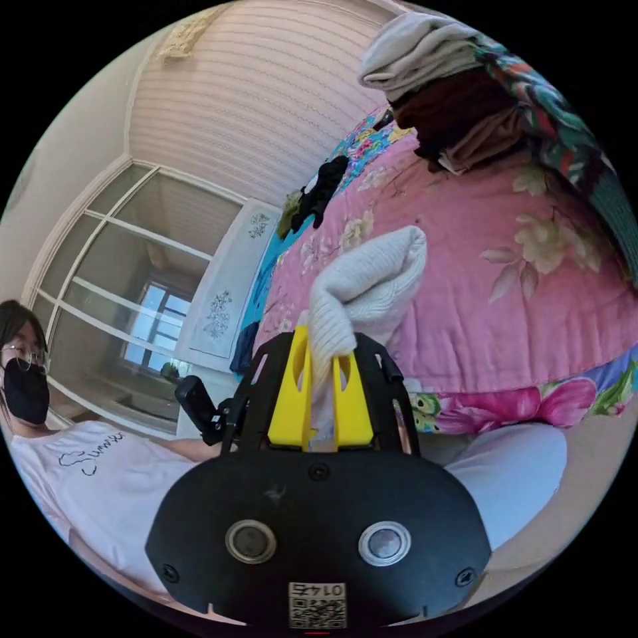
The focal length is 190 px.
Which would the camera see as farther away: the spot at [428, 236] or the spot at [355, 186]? The spot at [355, 186], by depth.
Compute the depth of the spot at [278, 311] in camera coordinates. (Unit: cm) Approximately 82 cm.
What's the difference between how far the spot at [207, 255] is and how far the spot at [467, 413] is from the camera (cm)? That's about 135 cm.
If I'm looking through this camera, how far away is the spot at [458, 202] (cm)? 24 cm or so.
